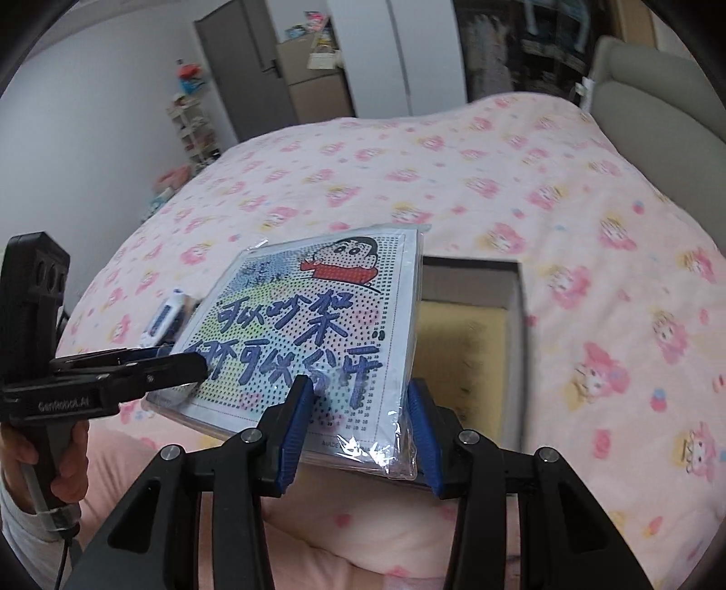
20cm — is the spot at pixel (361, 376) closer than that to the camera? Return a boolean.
True
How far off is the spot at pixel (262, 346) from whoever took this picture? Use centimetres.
About 15.3cm
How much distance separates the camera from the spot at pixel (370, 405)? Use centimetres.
About 11.5cm
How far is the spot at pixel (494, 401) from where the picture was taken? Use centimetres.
About 26.6cm
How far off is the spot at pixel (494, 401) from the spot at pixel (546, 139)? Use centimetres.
About 77.0cm
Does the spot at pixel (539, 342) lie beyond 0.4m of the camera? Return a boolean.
False
